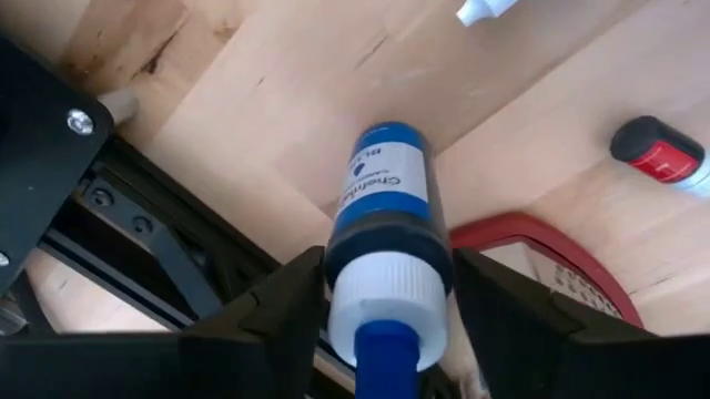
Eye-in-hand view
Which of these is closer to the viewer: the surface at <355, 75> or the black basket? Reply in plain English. There isn't a black basket in this view.
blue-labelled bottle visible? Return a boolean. true
